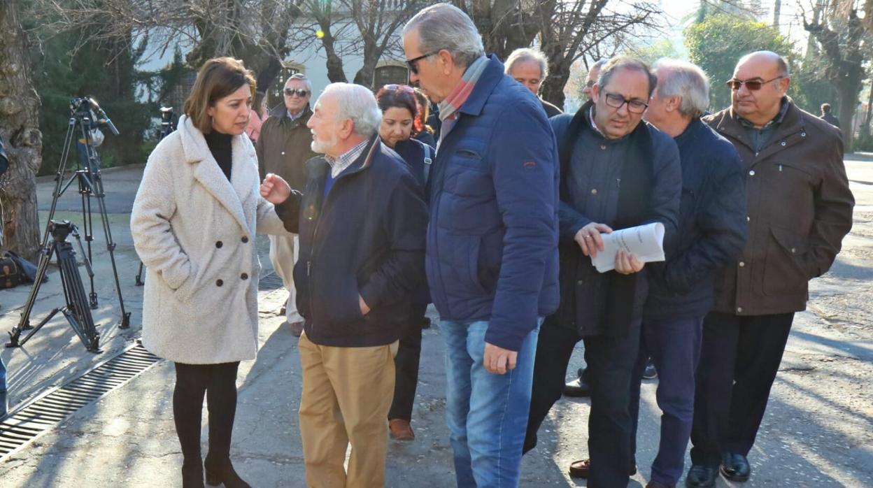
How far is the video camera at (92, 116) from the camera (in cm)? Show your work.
Edge pixels: (71, 115), (119, 133)
True span ≈ 38.3 cm
Span in pixels = √((119 − 71)² + (133 − 115)²) = 51 px
Focal length ≈ 800 px
Distance = focal length × true span / span in pixels = 800 × 38.3 / 51 = 600.8 cm
